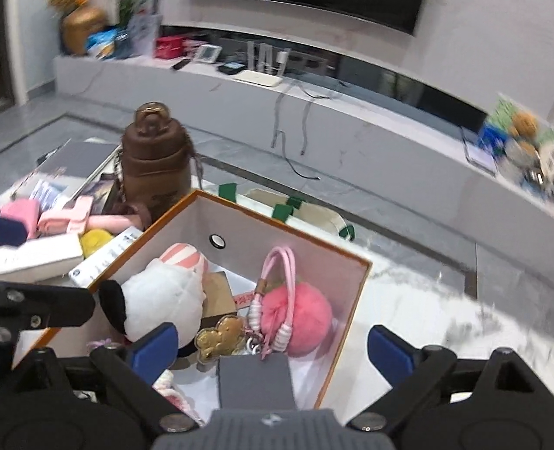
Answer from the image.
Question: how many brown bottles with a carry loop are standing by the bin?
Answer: one

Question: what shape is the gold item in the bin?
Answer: like a bear

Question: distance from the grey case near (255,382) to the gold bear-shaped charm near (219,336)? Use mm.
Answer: 67 mm.

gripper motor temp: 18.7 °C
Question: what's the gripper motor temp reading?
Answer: 18.7 °C

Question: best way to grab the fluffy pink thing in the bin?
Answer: gentle squeeze, it looks soft

